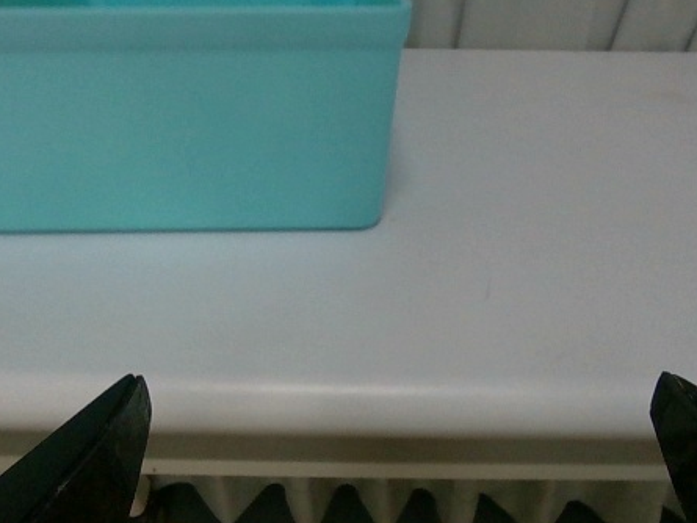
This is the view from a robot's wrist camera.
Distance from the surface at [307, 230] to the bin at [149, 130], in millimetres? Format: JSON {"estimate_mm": 95}
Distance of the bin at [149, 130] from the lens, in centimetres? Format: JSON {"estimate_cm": 28.6}
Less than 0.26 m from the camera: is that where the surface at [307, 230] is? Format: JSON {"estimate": false}
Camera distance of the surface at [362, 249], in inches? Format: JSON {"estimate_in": 12.7}
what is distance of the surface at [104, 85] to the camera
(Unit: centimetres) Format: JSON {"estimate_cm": 27.1}
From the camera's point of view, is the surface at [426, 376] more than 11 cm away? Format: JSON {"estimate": true}
